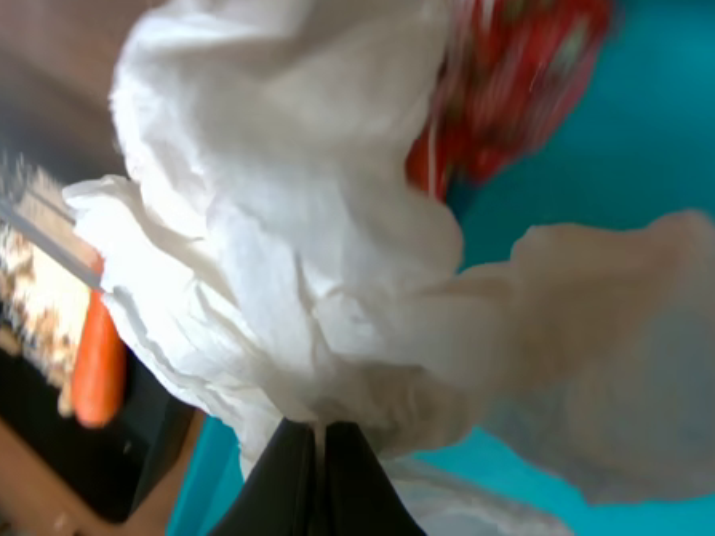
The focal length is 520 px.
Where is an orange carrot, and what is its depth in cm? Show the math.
Position in the image: (99, 370)
Edge pixels: (77, 358), (125, 363)
Apparent span = √((125 − 77)² + (363 − 358)²) = 48 px
Actual span ≈ 2.8 cm
Depth = focal length × actual span ÷ apparent span = 520 × 2.8 ÷ 48 = 30.3 cm
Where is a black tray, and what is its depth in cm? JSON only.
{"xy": [114, 461], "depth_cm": 33.5}
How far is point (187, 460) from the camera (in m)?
0.319
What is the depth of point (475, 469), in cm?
21.9
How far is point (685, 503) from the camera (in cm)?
18.6
